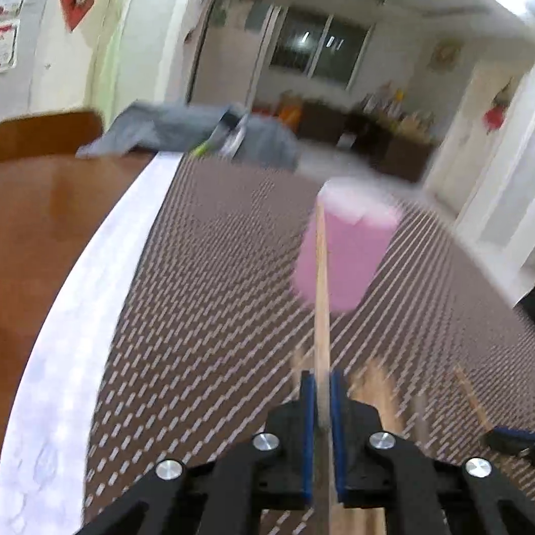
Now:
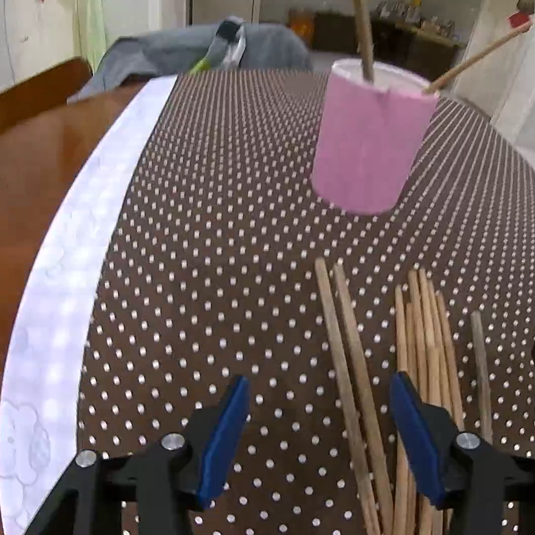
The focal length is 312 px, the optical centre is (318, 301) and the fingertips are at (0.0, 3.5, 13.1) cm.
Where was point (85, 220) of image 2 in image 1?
[101, 276]
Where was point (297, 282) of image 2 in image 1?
[274, 366]
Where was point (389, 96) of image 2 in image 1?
[361, 224]
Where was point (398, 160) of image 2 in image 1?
[363, 271]
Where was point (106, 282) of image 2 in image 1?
[122, 336]
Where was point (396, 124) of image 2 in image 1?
[365, 244]
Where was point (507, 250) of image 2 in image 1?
[454, 342]
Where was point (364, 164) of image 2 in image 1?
[336, 273]
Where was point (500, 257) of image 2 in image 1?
[448, 348]
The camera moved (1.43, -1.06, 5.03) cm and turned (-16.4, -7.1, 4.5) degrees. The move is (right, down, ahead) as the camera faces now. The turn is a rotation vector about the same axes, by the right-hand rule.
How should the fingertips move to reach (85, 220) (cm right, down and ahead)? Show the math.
Same point in image 1: (101, 276)
Lens distortion: too large to triangulate
Depth ≈ 18.8 cm
Right of the camera ≈ -18.3 cm
Down from the camera ≈ -6.4 cm
From the fingertips = (right, down, depth) − fingertips = (-18.3, -6.4, 18.8) − (0.0, 3.5, 13.1) = (-18.3, -9.9, 5.7) cm
Would closing now pinch that exact spot? no
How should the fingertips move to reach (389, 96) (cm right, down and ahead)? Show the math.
Same point in image 1: (361, 224)
Lens distortion: too large to triangulate
Depth ≈ 16.2 cm
Right of the camera ≈ 4.5 cm
Down from the camera ≈ -12.9 cm
From the fingertips = (right, down, depth) − fingertips = (4.5, -12.9, 16.2) − (0.0, 3.5, 13.1) = (4.5, -16.4, 3.1) cm
Would closing now pinch that exact spot? no
